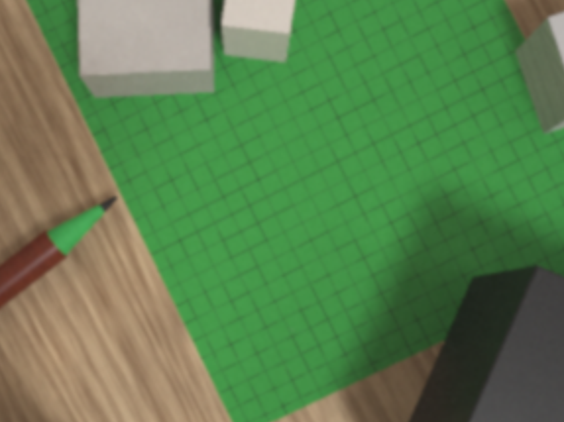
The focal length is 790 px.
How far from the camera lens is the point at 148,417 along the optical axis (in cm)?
38.0

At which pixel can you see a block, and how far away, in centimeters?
(146,10), 36.8 centimeters

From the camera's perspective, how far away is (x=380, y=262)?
0.395 meters

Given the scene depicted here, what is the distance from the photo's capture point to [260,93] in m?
0.403

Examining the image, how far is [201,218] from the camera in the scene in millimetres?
394

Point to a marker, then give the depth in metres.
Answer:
(26,265), 0.371 metres

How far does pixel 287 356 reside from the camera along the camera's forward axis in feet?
1.269

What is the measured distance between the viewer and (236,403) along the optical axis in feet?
1.255
